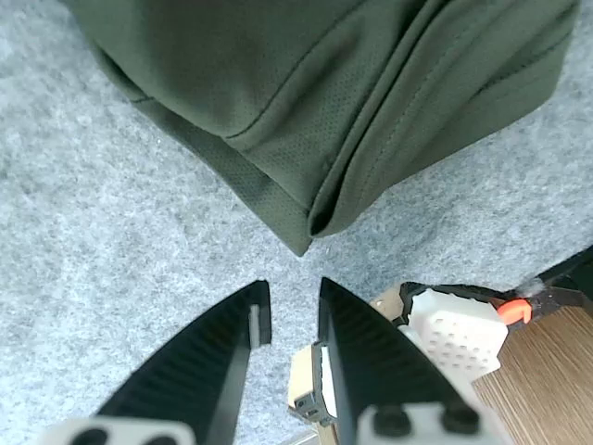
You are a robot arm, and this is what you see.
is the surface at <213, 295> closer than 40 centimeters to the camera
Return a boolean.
True
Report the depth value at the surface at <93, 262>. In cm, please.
Roughly 15.9 centimeters.
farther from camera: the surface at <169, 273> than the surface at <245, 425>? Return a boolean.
False
